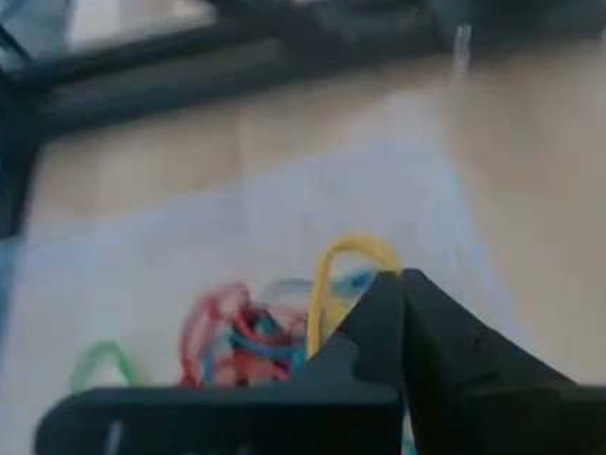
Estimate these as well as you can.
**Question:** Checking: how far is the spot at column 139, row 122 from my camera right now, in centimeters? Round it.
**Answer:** Somewhere near 33 centimeters.

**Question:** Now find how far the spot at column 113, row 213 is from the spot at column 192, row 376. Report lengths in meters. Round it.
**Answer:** Around 0.12 meters, point to point.

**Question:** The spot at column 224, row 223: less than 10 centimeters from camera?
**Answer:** No.

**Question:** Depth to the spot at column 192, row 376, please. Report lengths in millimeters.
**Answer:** The spot at column 192, row 376 sits about 217 millimeters away.

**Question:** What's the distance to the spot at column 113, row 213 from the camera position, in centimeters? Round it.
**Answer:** Looks like 29 centimeters.

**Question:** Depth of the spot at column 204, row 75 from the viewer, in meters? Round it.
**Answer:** Looks like 0.32 meters.

